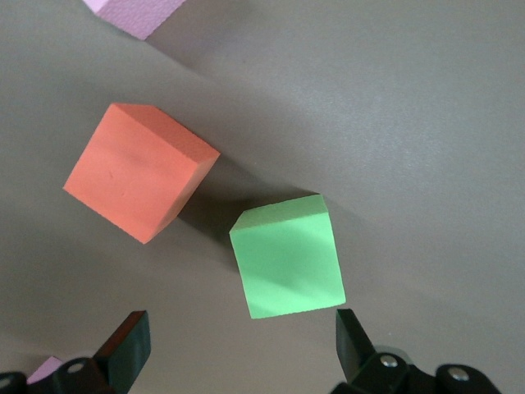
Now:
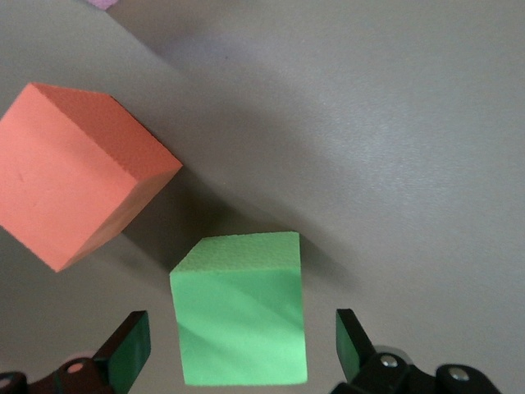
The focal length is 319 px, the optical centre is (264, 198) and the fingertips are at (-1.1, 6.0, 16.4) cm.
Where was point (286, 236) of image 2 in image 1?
[312, 198]
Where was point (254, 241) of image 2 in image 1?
[287, 205]
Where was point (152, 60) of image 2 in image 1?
[185, 73]
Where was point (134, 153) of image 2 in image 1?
[189, 146]
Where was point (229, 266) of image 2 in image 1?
[273, 220]
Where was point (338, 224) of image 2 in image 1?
[353, 183]
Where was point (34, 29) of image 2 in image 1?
[91, 63]
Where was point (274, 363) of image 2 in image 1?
[320, 288]
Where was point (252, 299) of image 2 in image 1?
[295, 241]
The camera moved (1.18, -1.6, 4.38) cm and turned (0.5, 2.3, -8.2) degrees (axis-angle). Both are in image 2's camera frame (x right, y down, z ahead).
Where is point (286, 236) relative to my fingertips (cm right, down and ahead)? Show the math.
Match in image 1: (312, 198)
Lens distortion: small
With the camera's turn undone = (312, 198) rotated by (-0.5, -2.3, 8.2) degrees = (298, 207)
Parallax in y = 207 - 236 = -29 px
Pixels from centre = 207 - 198 = 9 px
Depth = (focal length · move down - pixels from centre · move ahead) / parallax = (319 · (-1.6) - 9 · 4.38) / (-29) = (-510.4 - 39.42) / (-29) = -549.82 / (-29) = 19.0 cm
Right of the camera = (x - centre x) · depth / focal length = (286 - 264) · 19.0 / 319 = 1.3 cm
Down from the camera = (y - centre y) · depth / focal length = (236 - 198) · 19.0 / 319 = 2.3 cm
From the fingertips = (right, down, depth) - fingertips = (1.3, 2.3, 19.0) - (-1.1, 6.0, 16.4) = (2.4, -3.7, 2.6) cm
Between the fingers? no
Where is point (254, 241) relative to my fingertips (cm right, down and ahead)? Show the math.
Match in image 1: (287, 205)
Lens distortion: small
With the camera's turn undone = (287, 205) rotated by (-0.5, -2.3, 8.2) degrees = (273, 210)
Parallax in y = 210 - 241 = -31 px
Pixels from centre = 210 - 198 = 12 px
Depth = (focal length · move down - pixels from centre · move ahead) / parallax = (319 · (-1.6) - 12 · 4.38) / (-31) = (-510.4 - 52.56) / (-31) = -562.96 / (-31) = 18.2 cm
Right of the camera = (x - centre x) · depth / focal length = (254 - 264) · 18.2 / 319 = -0.6 cm
Down from the camera = (y - centre y) · depth / focal length = (241 - 198) · 18.2 / 319 = 2.5 cm
From the fingertips = (right, down, depth) - fingertips = (-0.6, 2.5, 18.2) - (-1.1, 6.0, 16.4) = (0.5, -3.5, 1.8) cm
Between the fingers? no
